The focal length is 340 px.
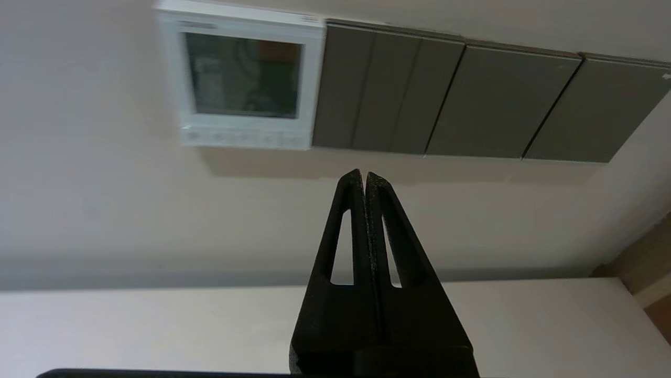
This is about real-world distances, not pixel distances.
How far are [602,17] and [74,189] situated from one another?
0.385m

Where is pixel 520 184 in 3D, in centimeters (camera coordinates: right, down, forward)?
(17.2, -0.9, 31.6)

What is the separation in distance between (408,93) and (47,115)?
230mm

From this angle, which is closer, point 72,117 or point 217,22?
point 217,22

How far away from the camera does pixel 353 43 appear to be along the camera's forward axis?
0.194 meters

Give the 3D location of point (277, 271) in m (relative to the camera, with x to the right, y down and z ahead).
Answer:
(-0.064, 0.084, 0.370)

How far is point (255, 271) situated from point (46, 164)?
20.0cm

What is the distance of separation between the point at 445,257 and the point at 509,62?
238 mm

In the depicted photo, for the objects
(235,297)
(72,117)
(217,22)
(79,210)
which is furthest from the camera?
(235,297)

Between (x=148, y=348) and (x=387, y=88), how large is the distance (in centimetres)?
29.2

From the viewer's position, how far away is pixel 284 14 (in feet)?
0.607

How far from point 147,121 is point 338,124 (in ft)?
0.417

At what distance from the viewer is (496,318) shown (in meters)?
0.363

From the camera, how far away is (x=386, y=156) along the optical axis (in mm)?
271

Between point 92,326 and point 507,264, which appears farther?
point 507,264

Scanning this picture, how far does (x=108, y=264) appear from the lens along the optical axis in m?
0.328

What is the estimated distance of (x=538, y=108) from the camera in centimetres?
23.9

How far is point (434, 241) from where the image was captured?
1.204 feet

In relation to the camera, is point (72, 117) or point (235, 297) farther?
point (235, 297)

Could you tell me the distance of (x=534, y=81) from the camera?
22.5 centimetres

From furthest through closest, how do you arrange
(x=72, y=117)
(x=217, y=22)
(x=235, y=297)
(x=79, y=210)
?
(x=235, y=297), (x=79, y=210), (x=72, y=117), (x=217, y=22)

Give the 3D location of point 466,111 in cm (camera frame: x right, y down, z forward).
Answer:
(8.9, -5.6, 23.3)

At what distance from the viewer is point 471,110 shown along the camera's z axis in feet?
0.763
